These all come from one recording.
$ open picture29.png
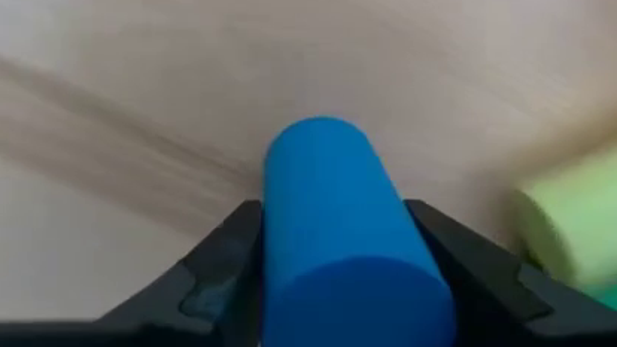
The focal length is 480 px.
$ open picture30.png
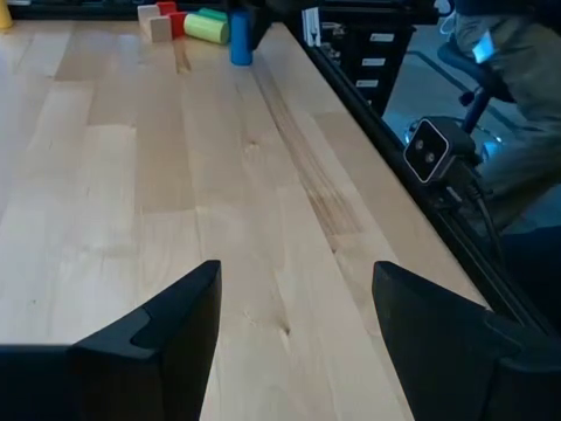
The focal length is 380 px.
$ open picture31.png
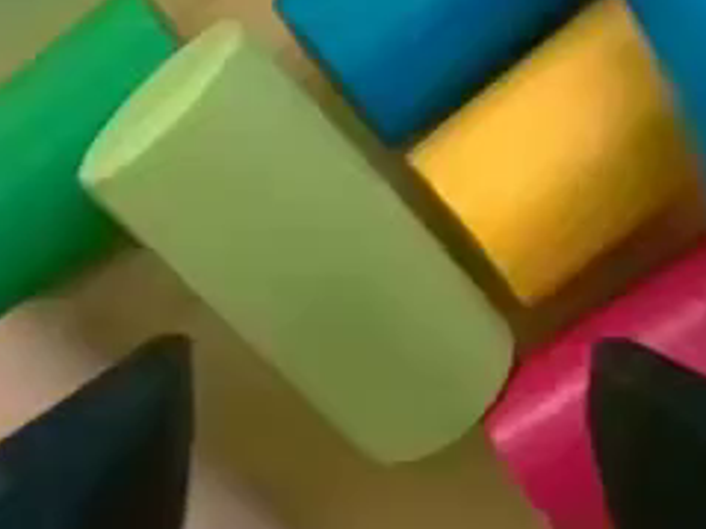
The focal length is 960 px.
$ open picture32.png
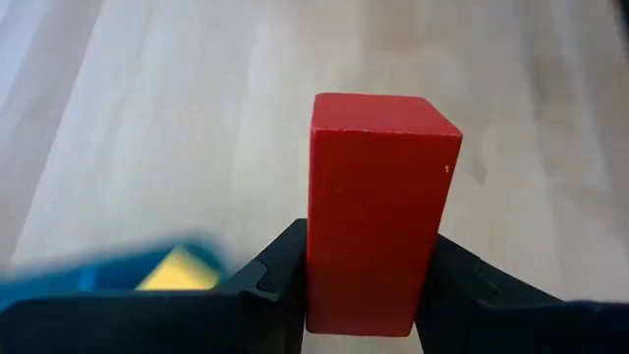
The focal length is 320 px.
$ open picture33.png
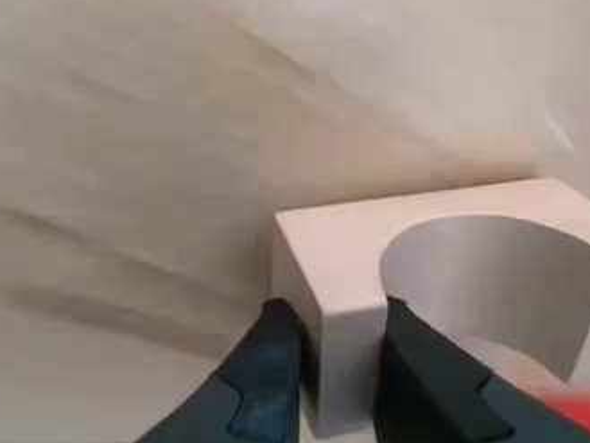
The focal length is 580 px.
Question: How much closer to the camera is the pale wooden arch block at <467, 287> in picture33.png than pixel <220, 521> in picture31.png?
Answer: 0.031 m

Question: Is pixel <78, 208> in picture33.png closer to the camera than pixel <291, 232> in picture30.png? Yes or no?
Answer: yes

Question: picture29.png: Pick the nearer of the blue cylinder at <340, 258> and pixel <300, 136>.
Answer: the blue cylinder at <340, 258>

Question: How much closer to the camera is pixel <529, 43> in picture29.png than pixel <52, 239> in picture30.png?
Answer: 0.129 m

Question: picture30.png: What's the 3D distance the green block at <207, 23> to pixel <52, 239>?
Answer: around 0.384 m

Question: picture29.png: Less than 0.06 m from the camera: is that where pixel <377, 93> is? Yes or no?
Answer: no

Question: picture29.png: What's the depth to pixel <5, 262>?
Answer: around 0.136 m

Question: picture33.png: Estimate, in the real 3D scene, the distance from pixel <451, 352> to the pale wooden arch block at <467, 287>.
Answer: around 0.049 m

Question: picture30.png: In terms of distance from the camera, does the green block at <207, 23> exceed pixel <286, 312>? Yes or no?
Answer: yes

